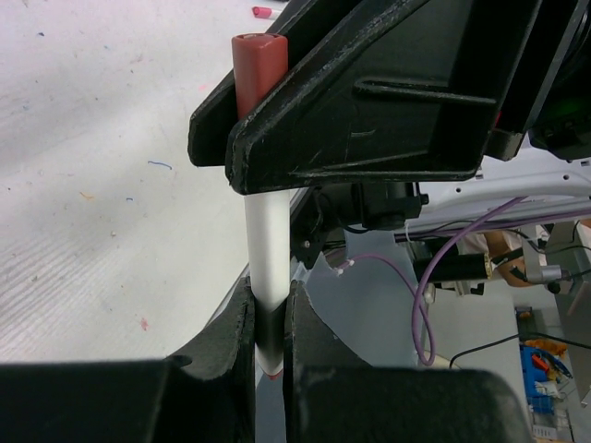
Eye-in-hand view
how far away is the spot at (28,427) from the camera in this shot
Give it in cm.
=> ~2.9 cm
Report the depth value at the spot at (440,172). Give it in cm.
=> ~10.6 cm
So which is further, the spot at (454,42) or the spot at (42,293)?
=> the spot at (42,293)
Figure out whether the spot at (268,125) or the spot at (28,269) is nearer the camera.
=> the spot at (268,125)
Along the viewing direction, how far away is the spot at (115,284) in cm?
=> ~25.5 cm
